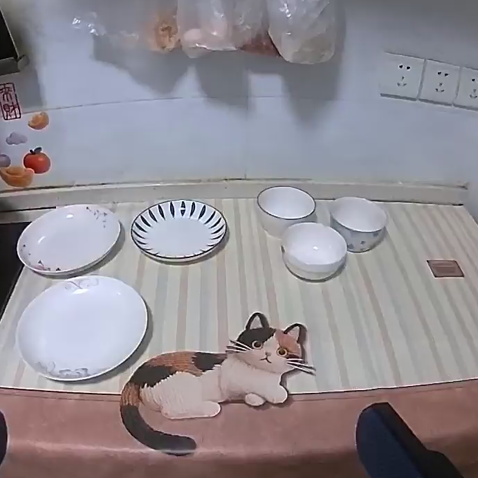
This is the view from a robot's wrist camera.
In the frame, the striped cloth at (386, 337) relative to the large white plate at (81, 327) is on the right.
Since the striped cloth at (386, 337) won't move, the blue-striped plate at (178, 230) must go to the right in the image to meet it.
Considering only the image's vertical axis, the way the blue-striped plate at (178, 230) lies from the large white plate at (81, 327) is up.
The answer for where the striped cloth at (386, 337) is vertically in the image relative to the blue-striped plate at (178, 230) is down.
